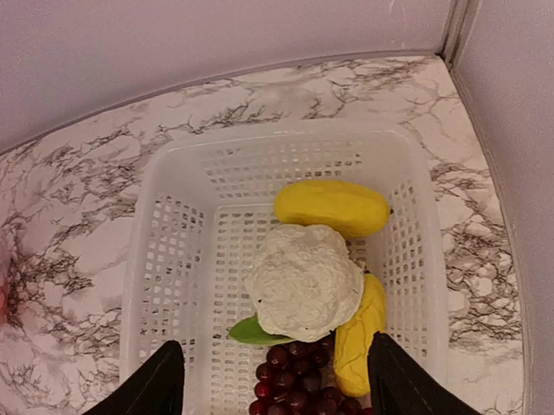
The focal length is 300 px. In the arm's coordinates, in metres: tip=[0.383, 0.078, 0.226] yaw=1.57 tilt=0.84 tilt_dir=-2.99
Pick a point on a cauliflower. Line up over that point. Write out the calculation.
Cauliflower: pixel (305, 284)
Spot straight below the gripper: (301, 333)
Gap right in the image ≈ 0.005 m
Gap up in the image ≈ 0.039 m
Image right, in the arm's axes = (cos(yaw), sin(yaw)) = (cos(1.57), sin(1.57)) = (0.001, 1.000)
Image up, in the arm's axes = (-sin(yaw), cos(yaw)) = (-1.000, 0.001)
Move = gap right * image right + gap up * image up = 0.005 * (0.001, 1.000) + 0.039 * (-1.000, 0.001) = (-0.039, 0.005) m
Goal = tip + move = (0.383, 0.078) + (-0.039, 0.005) = (0.344, 0.083) m
Distance to move = sqrt((-0.039)^2 + 0.005^2) = 0.039 m
Already lined up (within 0.02 m)? 0.039 >= 0.02, so no
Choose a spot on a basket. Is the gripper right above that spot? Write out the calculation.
Basket: pixel (210, 188)
Spot straight below the gripper: (301, 333)
Gap right in the image ≈ -0.097 m
Gap up in the image ≈ 0.155 m
Image right, in the arm's axes = (cos(yaw), sin(yaw)) = (cos(1.57), sin(1.57)) = (0.001, 1.000)
Image up, in the arm's axes = (-sin(yaw), cos(yaw)) = (-1.000, 0.001)
Move = gap right * image right + gap up * image up = -0.097 * (0.001, 1.000) + 0.155 * (-1.000, 0.001) = (-0.155, -0.097) m
Goal = tip + move = (0.383, 0.078) + (-0.155, -0.097) = (0.228, -0.019) m
Distance to move = sqrt((-0.155)^2 + (-0.097)^2) = 0.183 m
Lined up (within 0.02 m)? 0.183 >= 0.02, so no
